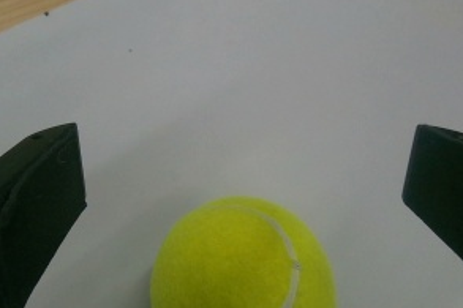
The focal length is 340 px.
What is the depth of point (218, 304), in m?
0.098
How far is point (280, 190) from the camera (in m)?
0.187
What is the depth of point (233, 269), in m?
0.101
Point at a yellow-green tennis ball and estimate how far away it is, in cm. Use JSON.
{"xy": [242, 269], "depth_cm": 10.1}
